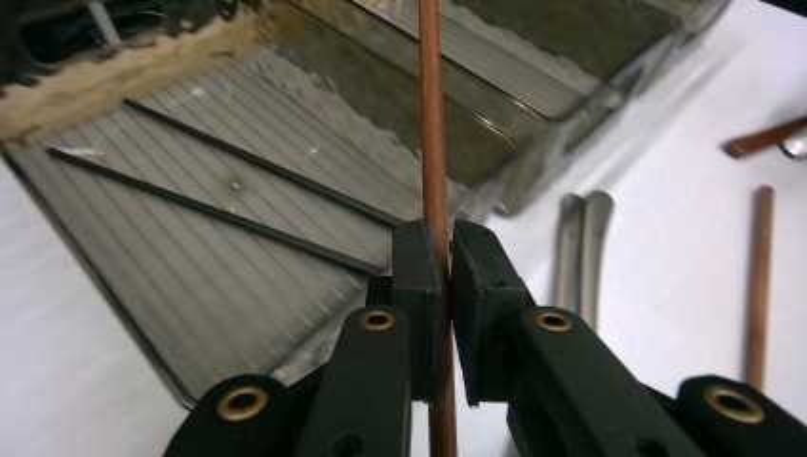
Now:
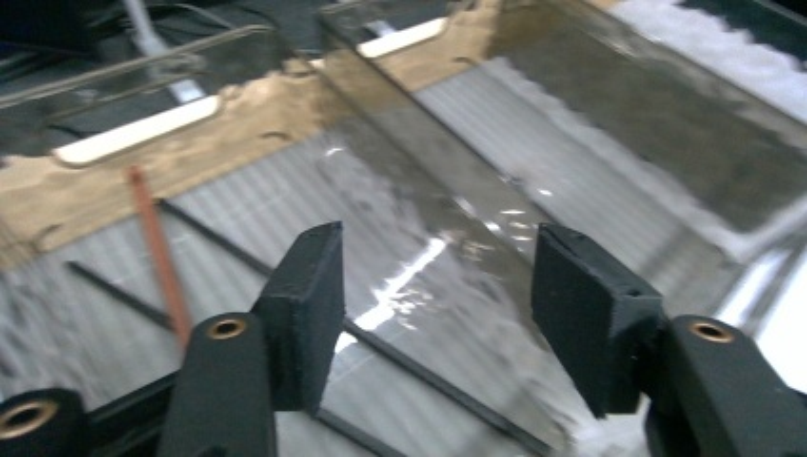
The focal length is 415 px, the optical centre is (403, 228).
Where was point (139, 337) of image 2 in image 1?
[114, 195]
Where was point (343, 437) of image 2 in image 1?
[285, 248]
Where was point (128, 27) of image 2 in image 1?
[96, 38]
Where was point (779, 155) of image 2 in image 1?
[641, 17]
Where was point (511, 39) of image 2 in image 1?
out of view
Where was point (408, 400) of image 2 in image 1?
[339, 223]
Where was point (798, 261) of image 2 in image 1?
[678, 116]
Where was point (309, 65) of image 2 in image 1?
out of view
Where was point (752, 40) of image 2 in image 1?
out of view
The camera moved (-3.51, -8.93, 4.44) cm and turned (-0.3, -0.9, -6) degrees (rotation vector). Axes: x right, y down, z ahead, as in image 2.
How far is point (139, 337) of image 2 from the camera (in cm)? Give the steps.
In image 1: (114, 195)
Lens distortion: small
Without the rotation = (114, 195) rotated by (0.3, 0.9, 6) degrees = (128, 164)
Shift in y = 164 − 337 = -173 px
Pixels from centre = 164 − 228 = -64 px
Depth = (focal length × move down − pixels from centre × move ahead) ÷ shift = (415 × (-8.93) − (-64) × 4.44) ÷ (-173) = (-3705.95 − (-284.16)) ÷ (-173) = -3421.79 ÷ (-173) = 19.8 cm
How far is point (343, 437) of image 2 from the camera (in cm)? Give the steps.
In image 1: (285, 248)
Lens distortion: small
Without the rotation = (285, 248) rotated by (0.3, 0.9, 6) degrees = (291, 234)
Shift in y = 234 − 437 = -203 px
Pixels from centre = 234 − 228 = 6 px
Depth = (focal length × move down − pixels from centre × move ahead) ÷ shift = (415 × (-8.93) − 6 × 4.44) ÷ (-203) = (-3705.95 − 26.64) ÷ (-203) = -3732.59 ÷ (-203) = 18.4 cm
